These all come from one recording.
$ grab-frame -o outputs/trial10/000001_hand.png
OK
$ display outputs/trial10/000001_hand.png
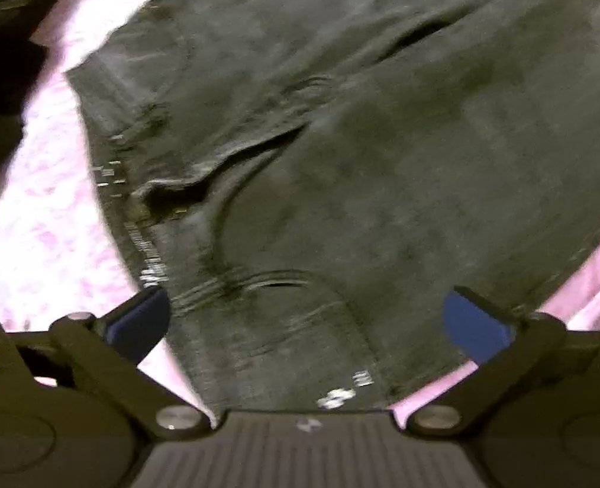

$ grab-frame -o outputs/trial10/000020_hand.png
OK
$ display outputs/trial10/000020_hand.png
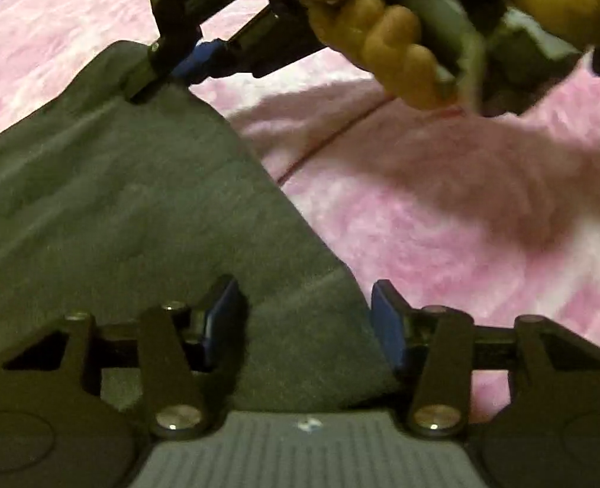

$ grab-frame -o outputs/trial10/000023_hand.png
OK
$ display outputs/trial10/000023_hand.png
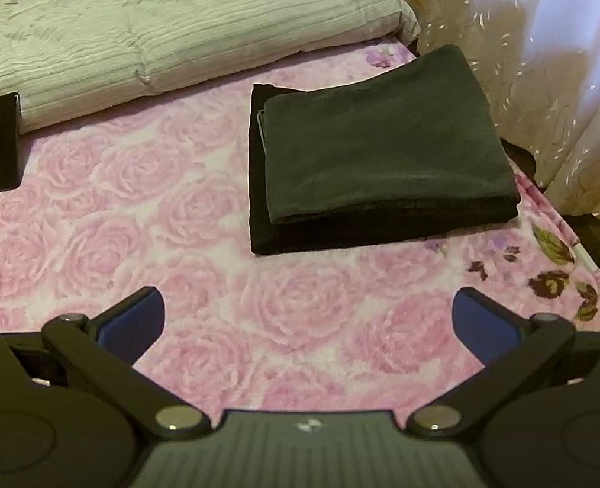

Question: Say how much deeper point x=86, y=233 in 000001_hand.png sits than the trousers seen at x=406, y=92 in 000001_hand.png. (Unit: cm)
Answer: 8.2 centimeters.

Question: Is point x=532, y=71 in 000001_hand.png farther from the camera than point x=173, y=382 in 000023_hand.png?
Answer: No.

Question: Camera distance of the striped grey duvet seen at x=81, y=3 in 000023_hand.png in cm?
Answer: 79.6 centimeters.

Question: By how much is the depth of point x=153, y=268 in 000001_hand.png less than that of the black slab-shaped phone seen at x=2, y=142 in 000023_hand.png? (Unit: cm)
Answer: 29.6 centimeters.

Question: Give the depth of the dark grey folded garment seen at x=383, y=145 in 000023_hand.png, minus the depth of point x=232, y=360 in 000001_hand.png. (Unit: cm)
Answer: 27.1 centimeters.

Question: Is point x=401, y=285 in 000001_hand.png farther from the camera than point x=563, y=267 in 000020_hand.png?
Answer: Yes.

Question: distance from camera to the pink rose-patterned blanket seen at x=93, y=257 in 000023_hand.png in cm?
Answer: 56.9 centimeters.

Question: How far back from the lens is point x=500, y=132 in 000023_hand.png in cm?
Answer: 128.0 centimeters.

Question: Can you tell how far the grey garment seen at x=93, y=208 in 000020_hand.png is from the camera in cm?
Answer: 18.3 centimeters.

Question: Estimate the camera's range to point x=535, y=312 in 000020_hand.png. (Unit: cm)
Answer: 15.1 centimeters.

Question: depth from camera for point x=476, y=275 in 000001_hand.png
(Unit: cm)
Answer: 26.5 centimeters.

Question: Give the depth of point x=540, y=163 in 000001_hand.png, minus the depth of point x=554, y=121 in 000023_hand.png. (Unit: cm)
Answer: -77.8 centimeters.

